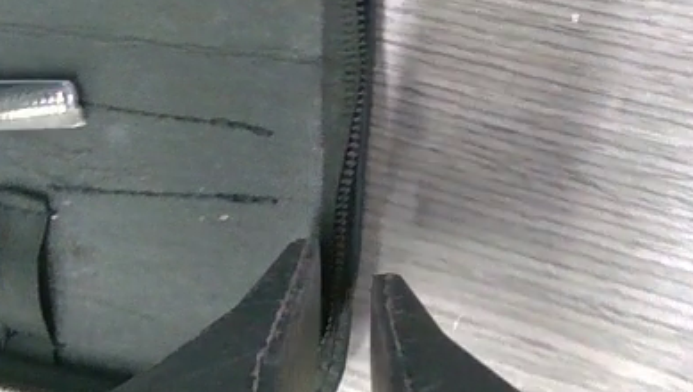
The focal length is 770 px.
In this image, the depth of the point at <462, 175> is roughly 0.150 m.
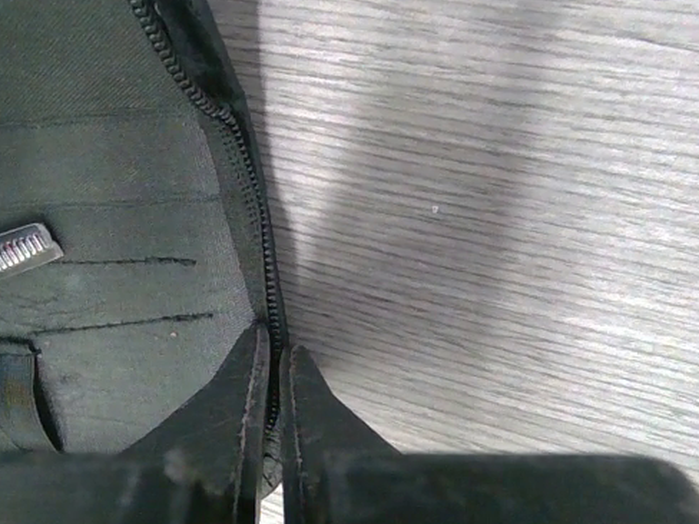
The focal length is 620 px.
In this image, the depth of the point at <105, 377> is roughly 0.163 m.
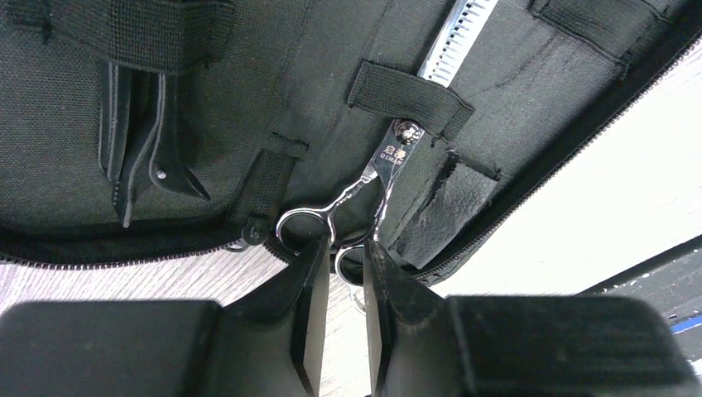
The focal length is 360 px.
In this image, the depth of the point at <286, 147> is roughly 0.127 m.
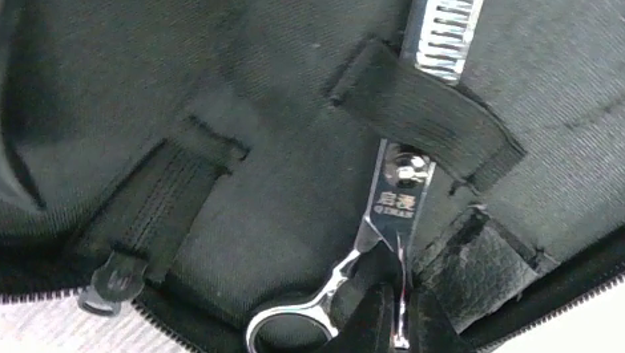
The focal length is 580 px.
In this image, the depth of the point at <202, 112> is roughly 0.127 m.
